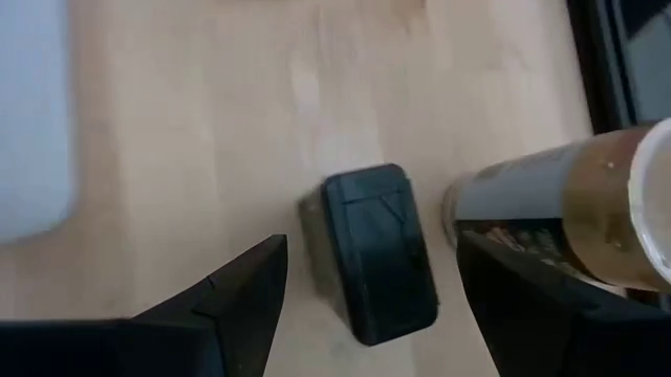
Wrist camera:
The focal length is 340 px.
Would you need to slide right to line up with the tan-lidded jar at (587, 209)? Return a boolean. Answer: true
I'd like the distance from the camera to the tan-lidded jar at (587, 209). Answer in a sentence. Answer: The tan-lidded jar at (587, 209) sits about 11.1 cm away.
